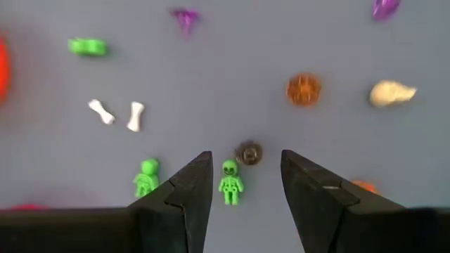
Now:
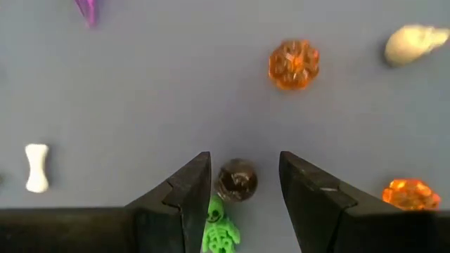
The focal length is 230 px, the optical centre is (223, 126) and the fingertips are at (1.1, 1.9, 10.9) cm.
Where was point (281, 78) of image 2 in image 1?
[293, 97]
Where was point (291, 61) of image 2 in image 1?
[301, 88]
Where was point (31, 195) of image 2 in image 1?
[128, 131]
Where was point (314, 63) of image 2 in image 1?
[317, 91]
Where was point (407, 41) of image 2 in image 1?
[382, 93]
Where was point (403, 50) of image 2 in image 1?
[379, 97]
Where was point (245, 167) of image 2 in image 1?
[256, 145]
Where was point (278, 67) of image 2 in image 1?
[293, 90]
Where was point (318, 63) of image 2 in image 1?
[319, 92]
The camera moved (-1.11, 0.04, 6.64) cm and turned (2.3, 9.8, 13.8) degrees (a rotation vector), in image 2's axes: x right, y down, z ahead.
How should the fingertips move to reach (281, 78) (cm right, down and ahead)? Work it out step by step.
In image 1: (293, 97)
Lens distortion: small
Corrected for the turn = (293, 97) rotated by (-2.3, -9.8, -13.8) degrees = (244, 96)
Parallax in x = 244 - 281 = -37 px
Pixels from centre = 244 - 223 = 21 px
Depth = (focal length * move right - pixels from centre * move ahead) / parallax = (230 * (-1.11) - 21 * 6.64) / (-37) = (-255.3 - 139.44) / (-37) = -394.74 / (-37) = 10.7 cm
Right of the camera = (x - centre x) * depth / focal length = (281 - 223) * 10.7 / 230 = 2.7 cm
Down from the camera = (y - centre y) * depth / focal length = (78 - 126) * 10.7 / 230 = -2.2 cm
Offset = (right, down, depth) - fingertips = (2.7, -2.2, 10.7) - (1.1, 1.9, 10.9) = (1.6, -4.1, -0.2) cm
Would the fingertips close on that exact spot? no
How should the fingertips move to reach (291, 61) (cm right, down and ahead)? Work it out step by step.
In image 1: (301, 88)
Lens distortion: small
Corrected for the turn = (301, 88) rotated by (-2.3, -9.8, -13.8) degrees = (250, 87)
Parallax in x = 250 - 291 = -41 px
Pixels from centre = 250 - 223 = 27 px
Depth = (focal length * move right - pixels from centre * move ahead) / parallax = (230 * (-1.11) - 27 * 6.64) / (-41) = (-255.3 - 179.28) / (-41) = -434.58 / (-41) = 10.6 cm
Right of the camera = (x - centre x) * depth / focal length = (291 - 223) * 10.6 / 230 = 3.1 cm
Down from the camera = (y - centre y) * depth / focal length = (61 - 126) * 10.6 / 230 = -3.0 cm
Offset = (right, down, depth) - fingertips = (3.1, -3.0, 10.6) - (1.1, 1.9, 10.9) = (2.0, -4.9, -0.3) cm
Would the fingertips close on that exact spot? no
